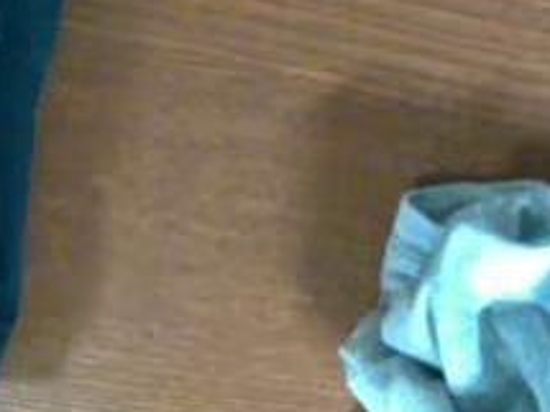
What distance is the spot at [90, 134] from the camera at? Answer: 0.303m
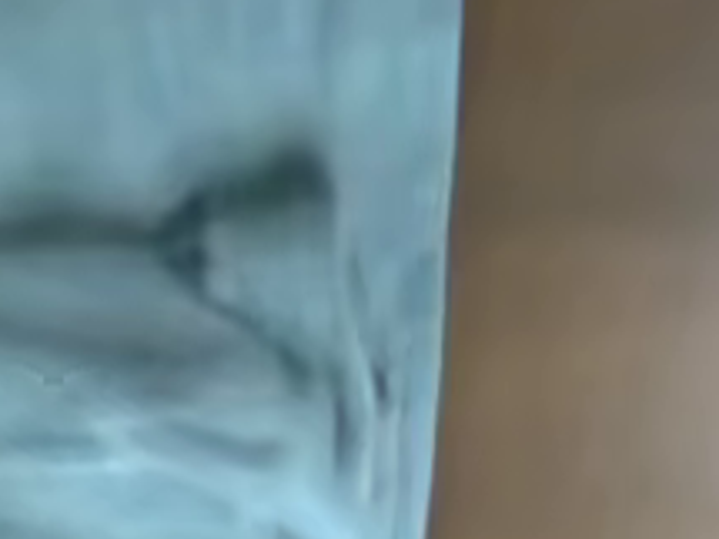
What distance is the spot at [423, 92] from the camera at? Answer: 0.199m
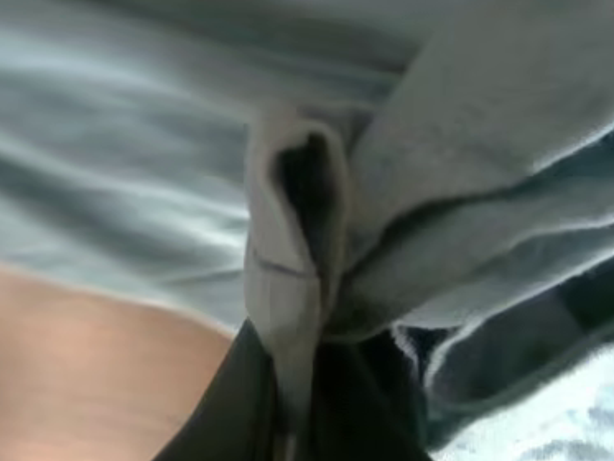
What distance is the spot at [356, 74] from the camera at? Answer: 0.145m
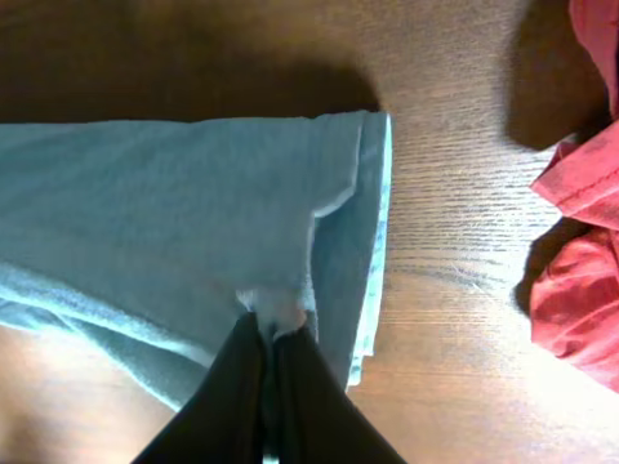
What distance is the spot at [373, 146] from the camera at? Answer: 0.180m
